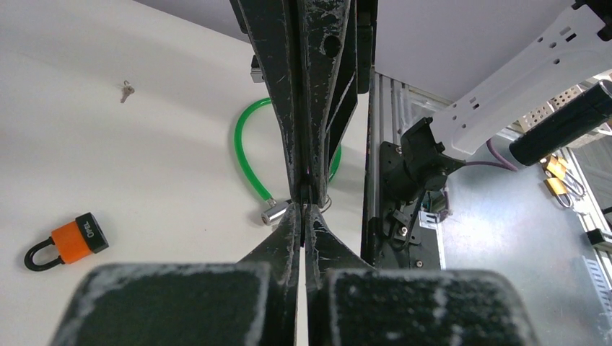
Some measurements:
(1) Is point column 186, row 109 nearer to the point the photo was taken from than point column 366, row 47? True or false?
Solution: False
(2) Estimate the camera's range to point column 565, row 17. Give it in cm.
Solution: Approx. 30.4 cm
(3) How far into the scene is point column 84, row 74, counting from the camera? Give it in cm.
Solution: Approx. 47.9 cm
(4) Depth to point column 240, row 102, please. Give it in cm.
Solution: Approx. 54.9 cm
